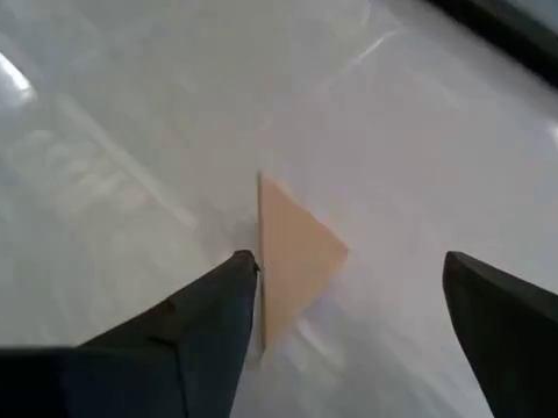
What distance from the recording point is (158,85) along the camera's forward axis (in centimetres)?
19.5

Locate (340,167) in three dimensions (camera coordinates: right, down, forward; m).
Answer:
(0.030, -0.020, 0.183)

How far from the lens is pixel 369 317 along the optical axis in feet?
0.49

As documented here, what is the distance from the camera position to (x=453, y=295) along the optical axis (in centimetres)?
9.3

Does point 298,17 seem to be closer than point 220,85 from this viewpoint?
No

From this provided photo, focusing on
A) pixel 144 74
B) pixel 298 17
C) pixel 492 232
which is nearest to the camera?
pixel 492 232

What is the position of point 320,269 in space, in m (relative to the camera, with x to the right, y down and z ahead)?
(0.018, 0.026, 0.157)

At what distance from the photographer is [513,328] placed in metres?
0.07

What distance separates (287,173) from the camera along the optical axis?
0.18m

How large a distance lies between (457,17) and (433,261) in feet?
0.60

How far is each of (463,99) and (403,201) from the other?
0.09m

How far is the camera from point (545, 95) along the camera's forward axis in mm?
222

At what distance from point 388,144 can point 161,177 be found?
4.46 inches

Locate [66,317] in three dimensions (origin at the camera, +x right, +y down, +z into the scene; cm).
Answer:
(-7.6, 3.9, 14.2)

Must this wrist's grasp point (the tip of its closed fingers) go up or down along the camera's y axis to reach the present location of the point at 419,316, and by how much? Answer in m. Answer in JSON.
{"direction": "down", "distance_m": 0.027}

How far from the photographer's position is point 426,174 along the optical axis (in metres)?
0.19

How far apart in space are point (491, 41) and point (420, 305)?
0.19 metres

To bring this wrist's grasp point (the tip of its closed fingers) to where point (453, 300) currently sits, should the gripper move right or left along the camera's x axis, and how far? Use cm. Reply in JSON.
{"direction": "right", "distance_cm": 2.5}

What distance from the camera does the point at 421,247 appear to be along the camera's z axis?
0.549ft

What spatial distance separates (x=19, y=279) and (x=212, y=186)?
7.9 cm

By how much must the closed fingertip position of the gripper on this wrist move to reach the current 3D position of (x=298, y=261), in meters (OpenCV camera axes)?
(-0.012, 0.004, 0.050)

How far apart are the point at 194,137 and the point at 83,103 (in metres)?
0.06

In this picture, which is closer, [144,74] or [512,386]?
[512,386]

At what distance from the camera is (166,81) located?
196mm

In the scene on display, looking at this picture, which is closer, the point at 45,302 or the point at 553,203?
the point at 45,302

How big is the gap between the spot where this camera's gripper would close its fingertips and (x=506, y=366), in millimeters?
46

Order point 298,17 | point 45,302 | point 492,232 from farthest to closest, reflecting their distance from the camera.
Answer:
1. point 298,17
2. point 492,232
3. point 45,302
